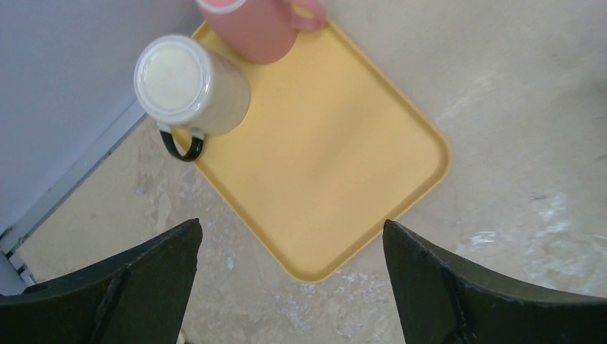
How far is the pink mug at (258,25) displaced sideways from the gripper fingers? 3.6 centimeters left
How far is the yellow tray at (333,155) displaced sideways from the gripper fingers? 3.7 centimeters right
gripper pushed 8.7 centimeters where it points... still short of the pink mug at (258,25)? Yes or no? yes
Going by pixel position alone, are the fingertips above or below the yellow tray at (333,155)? below
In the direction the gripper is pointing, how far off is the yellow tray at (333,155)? roughly 16.1 centimeters
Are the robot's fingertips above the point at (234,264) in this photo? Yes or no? yes
